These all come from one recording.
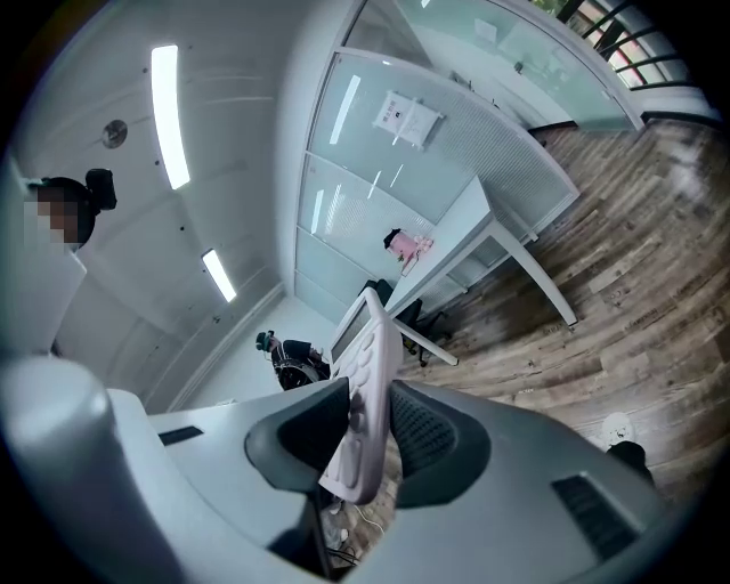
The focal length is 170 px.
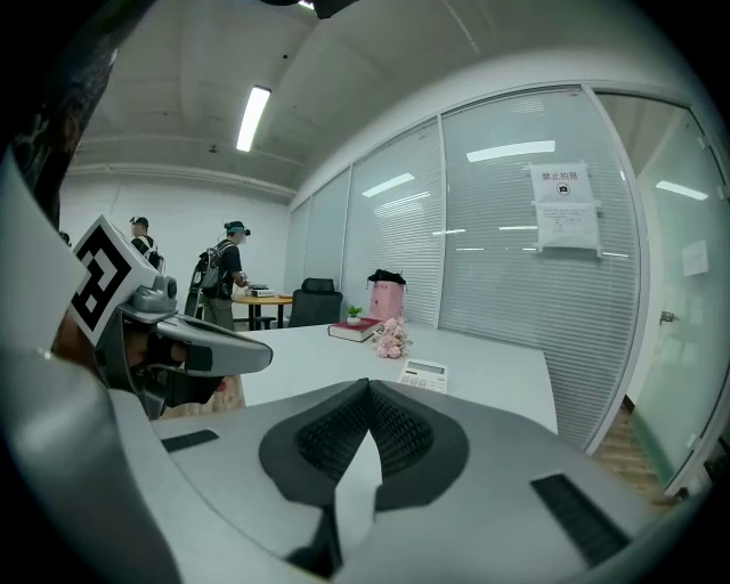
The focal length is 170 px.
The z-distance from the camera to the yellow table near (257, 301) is 1.63 m.
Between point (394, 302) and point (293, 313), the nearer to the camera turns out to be point (394, 302).
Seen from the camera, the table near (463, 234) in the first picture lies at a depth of 0.64 m.
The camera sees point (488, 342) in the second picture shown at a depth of 0.79 m.
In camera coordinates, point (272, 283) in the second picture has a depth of 3.31 m.
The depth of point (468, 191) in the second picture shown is 0.90 m.
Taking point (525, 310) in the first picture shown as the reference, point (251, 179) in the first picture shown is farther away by 1.25 m.
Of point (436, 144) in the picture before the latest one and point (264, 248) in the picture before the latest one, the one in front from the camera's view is point (436, 144) in the picture before the latest one.
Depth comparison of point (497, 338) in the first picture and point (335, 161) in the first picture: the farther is point (335, 161) in the first picture.
